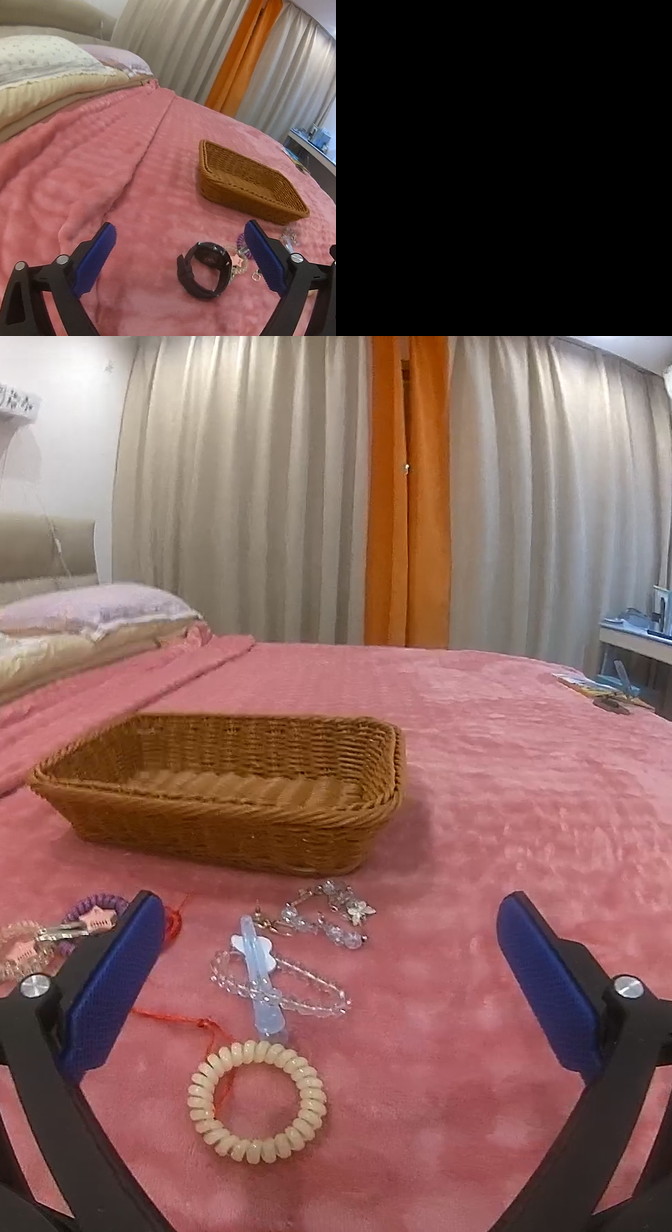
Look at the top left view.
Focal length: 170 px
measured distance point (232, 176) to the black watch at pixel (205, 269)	0.285 meters
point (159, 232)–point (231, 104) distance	2.070 meters
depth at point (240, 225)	0.280 meters
